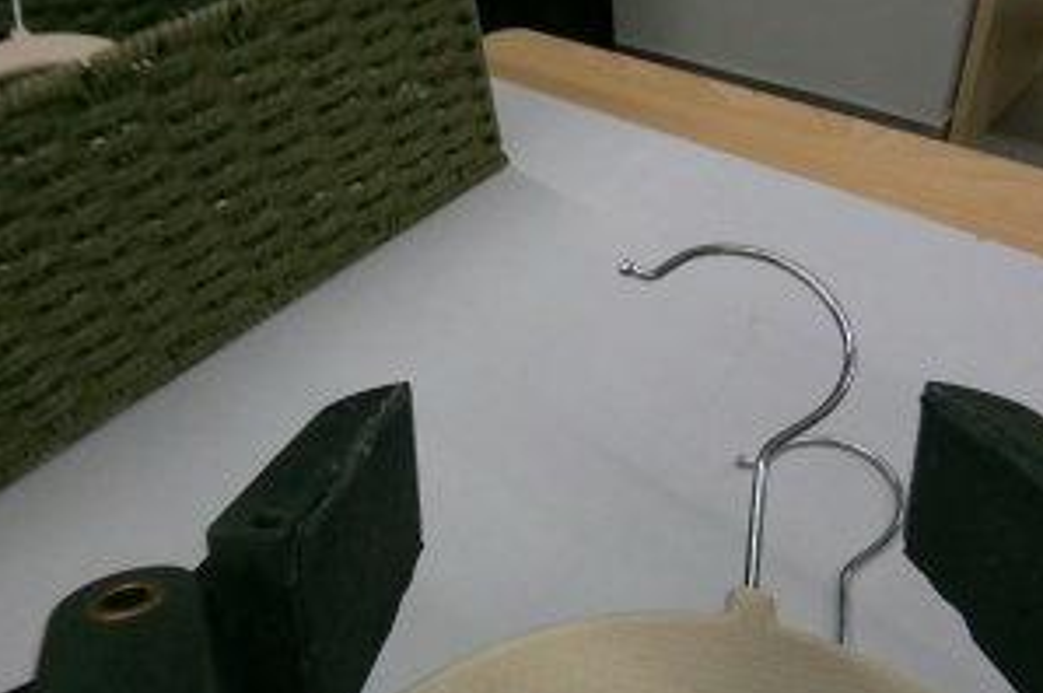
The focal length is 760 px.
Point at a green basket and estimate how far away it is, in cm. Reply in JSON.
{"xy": [99, 218], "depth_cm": 26.7}
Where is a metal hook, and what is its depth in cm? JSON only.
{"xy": [719, 250], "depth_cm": 32.1}
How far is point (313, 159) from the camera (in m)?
0.317
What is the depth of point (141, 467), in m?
0.281
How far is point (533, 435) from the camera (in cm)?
27.0
